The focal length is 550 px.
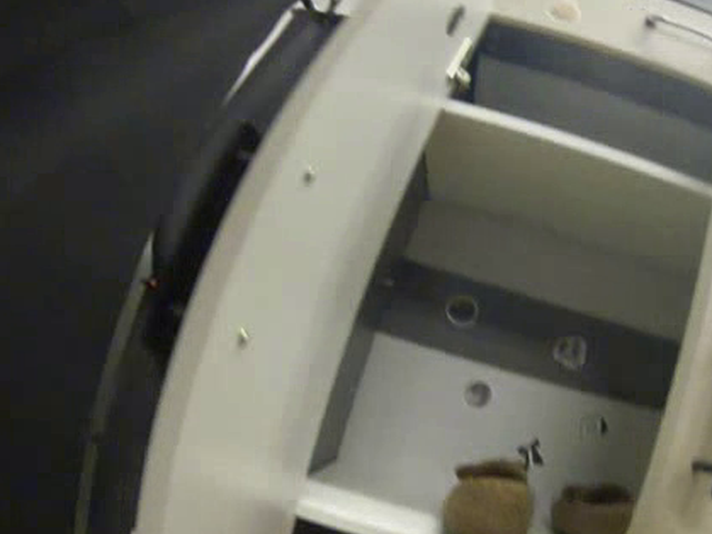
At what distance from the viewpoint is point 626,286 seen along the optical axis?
713 mm

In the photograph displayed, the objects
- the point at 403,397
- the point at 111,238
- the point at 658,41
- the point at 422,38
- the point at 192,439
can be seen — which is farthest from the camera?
the point at 111,238

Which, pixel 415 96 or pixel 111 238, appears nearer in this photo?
pixel 415 96

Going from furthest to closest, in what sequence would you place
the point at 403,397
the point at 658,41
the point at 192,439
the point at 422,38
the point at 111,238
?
the point at 111,238, the point at 403,397, the point at 658,41, the point at 422,38, the point at 192,439

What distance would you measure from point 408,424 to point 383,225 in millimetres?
362

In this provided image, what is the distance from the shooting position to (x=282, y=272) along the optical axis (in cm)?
31.1

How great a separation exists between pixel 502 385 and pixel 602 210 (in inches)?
12.01

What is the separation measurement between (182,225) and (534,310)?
0.793 metres

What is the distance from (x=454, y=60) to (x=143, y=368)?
924 mm

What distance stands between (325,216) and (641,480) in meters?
0.634

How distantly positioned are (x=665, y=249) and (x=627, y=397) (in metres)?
0.249

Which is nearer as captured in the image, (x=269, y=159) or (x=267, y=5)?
(x=269, y=159)

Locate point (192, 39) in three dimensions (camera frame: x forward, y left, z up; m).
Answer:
(1.040, 0.389, 0.539)

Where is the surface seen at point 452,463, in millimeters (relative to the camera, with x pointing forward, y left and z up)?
(700, -123, -308)

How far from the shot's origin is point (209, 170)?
3.926ft

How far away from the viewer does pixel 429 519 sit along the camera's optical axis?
52.2 centimetres

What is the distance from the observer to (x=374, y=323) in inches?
28.74

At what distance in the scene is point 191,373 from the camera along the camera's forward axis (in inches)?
9.30

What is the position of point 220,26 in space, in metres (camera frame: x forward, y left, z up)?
(1.101, 0.353, 0.605)

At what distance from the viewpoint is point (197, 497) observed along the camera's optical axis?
25.9cm

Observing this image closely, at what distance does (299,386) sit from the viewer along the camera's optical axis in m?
0.404

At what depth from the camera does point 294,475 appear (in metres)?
0.448

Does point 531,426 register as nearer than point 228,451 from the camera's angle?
No
